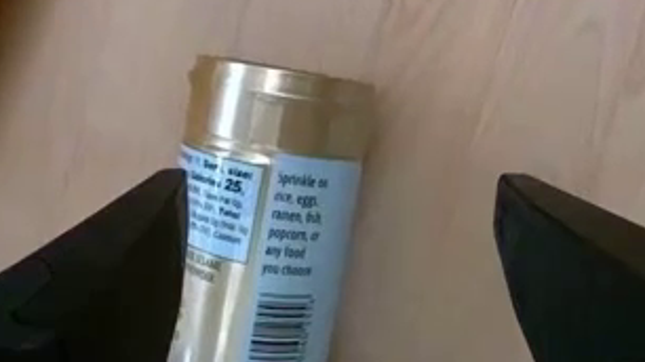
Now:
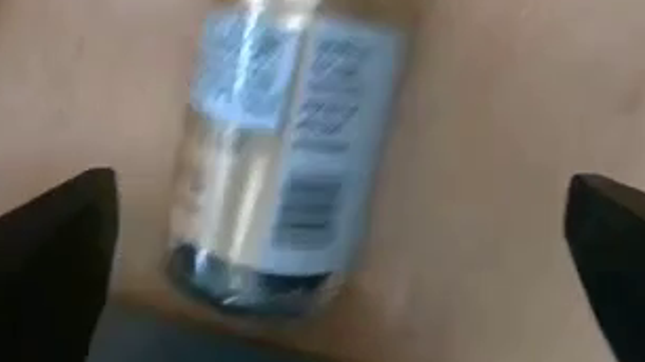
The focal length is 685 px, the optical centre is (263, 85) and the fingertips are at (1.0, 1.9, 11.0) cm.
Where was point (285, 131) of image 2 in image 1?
[253, 259]
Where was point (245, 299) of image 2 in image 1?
out of view
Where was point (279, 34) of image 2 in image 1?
[243, 171]
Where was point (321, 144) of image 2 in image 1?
[287, 268]
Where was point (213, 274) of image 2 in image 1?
out of view
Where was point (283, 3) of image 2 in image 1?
[247, 142]
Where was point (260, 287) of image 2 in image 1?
out of view
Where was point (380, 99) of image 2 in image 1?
[340, 225]
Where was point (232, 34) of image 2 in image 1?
[204, 170]
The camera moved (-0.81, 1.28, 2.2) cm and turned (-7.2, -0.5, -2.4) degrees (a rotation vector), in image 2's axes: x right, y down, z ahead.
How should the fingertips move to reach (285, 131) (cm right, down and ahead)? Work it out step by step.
Match in image 1: (253, 259)
Lens distortion: small
With the camera's turn undone = (253, 259) rotated by (7.2, 0.5, 2.4) degrees = (254, 169)
Parallax in y = 169 - 131 = 38 px
Pixels from centre = 169 - 85 = 84 px
Depth = (focal length * move down - pixels from centre * move ahead) / parallax = (685 * 1.28 - 84 * 2.2) / 38 = (876.8 - 184.8) / 38 = 692 / 38 = 18.2 cm
Right of the camera = (x - centre x) * depth / focal length = (285 - 263) * 18.2 / 685 = 0.6 cm
Down from the camera = (y - centre y) * depth / focal length = (131 - 85) * 18.2 / 685 = 1.2 cm
From the fingertips = (right, down, depth) - fingertips = (0.6, 1.2, 18.2) - (1.0, 1.9, 11.0) = (-0.4, -0.7, 7.2) cm
Between the fingers? no
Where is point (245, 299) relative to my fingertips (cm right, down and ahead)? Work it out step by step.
Match in image 1: out of view, so can't triangulate
Depth ~ 19.3 cm
Right of the camera = (x - centre x) * depth / focal length = (245 - 263) * 19.3 / 685 = -0.5 cm
Down from the camera = (y - centre y) * depth / focal length = (299 - 85) * 19.3 / 685 = 6.0 cm
From the fingertips = (right, down, depth) - fingertips = (-0.5, 6.0, 19.3) - (1.0, 1.9, 11.0) = (-1.5, 4.1, 8.3) cm
Between the fingers? no
